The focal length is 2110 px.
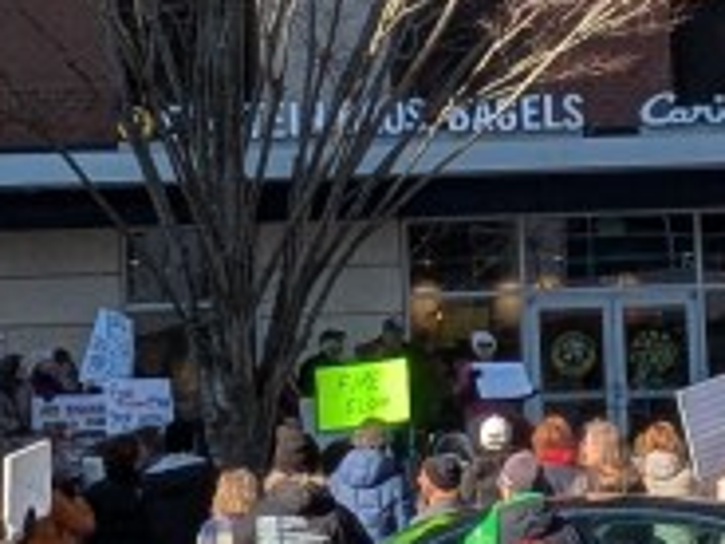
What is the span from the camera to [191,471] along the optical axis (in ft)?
43.4

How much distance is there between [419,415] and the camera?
739 inches

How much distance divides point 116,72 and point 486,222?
692 cm

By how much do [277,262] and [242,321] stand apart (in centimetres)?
59

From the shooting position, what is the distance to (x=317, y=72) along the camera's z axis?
16237 millimetres

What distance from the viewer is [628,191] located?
2147cm

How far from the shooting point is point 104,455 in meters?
12.9

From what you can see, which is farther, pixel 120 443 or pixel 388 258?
pixel 388 258

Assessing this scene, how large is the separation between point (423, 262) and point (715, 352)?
10.5 feet

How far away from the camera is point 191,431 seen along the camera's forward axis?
1879 cm

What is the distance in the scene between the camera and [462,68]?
16347 mm

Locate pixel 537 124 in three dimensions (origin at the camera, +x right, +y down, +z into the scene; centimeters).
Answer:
(178, -149, 2125)

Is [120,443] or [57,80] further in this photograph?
[57,80]

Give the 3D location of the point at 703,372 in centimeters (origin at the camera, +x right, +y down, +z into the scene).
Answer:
(359, 106, 2195)

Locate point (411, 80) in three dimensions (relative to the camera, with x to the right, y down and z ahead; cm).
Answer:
(42, -159, 1768)

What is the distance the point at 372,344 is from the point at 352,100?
4.01 meters

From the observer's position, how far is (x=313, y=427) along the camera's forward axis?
1808 cm

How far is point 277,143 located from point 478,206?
11.4 feet

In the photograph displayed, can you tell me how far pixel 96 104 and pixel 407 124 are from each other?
4.74 metres

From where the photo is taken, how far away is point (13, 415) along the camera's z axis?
18.8 metres
